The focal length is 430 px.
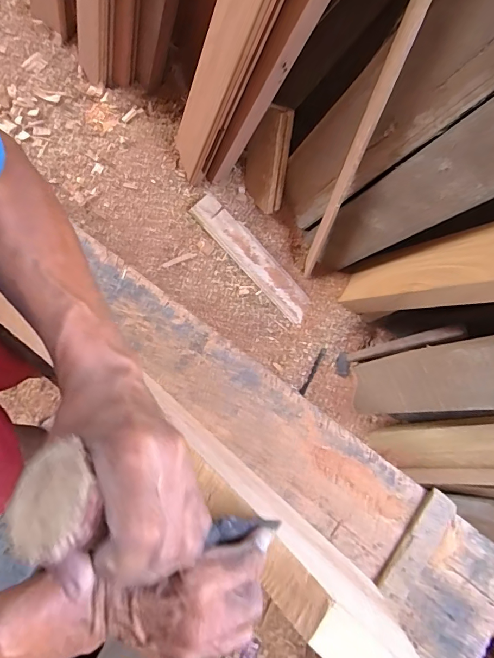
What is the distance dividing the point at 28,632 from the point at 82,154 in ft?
2.613

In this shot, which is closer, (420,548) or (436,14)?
(436,14)

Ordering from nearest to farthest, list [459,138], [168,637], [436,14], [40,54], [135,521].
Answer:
1. [135,521]
2. [168,637]
3. [436,14]
4. [459,138]
5. [40,54]

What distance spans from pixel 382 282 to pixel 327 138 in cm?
29.7

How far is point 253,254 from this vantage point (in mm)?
926

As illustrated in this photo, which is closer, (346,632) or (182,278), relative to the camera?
(346,632)

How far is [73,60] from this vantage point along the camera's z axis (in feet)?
2.745

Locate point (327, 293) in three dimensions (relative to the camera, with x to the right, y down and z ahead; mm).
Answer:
(184, -89, 970)

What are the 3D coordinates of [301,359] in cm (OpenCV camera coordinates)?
(12.4, 5.9, 99.6)

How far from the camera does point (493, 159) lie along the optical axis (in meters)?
0.511

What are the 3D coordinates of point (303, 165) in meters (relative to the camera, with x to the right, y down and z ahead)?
(0.110, -0.324, 0.788)

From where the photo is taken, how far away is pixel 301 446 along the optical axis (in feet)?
1.931

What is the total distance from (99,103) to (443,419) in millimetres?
995

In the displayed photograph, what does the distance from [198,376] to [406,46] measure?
498 millimetres

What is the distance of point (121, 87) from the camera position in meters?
0.851

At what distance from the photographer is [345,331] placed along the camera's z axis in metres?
0.978

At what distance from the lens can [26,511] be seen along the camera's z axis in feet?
0.775

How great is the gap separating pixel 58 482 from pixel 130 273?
398 millimetres

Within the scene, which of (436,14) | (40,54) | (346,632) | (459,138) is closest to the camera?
(346,632)

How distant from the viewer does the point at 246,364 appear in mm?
594

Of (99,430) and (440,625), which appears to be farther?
(440,625)

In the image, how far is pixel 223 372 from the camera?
59.1 centimetres

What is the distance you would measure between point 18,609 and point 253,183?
0.776 metres
